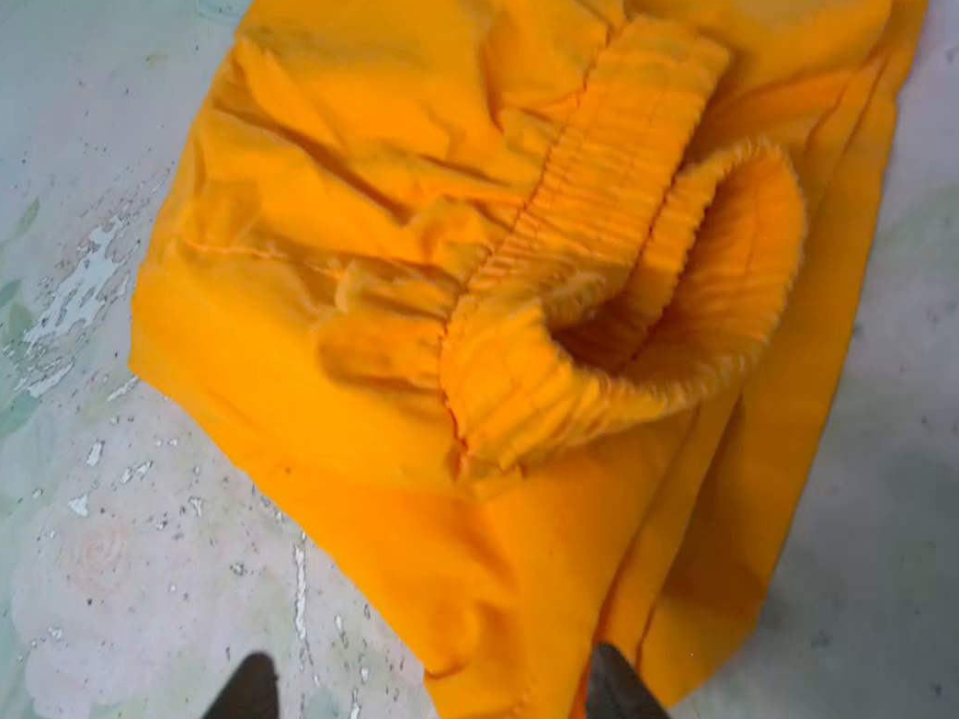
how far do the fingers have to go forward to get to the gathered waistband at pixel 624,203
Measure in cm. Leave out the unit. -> 13
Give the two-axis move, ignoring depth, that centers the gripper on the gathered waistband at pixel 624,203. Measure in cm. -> 7 to the right, 3 up
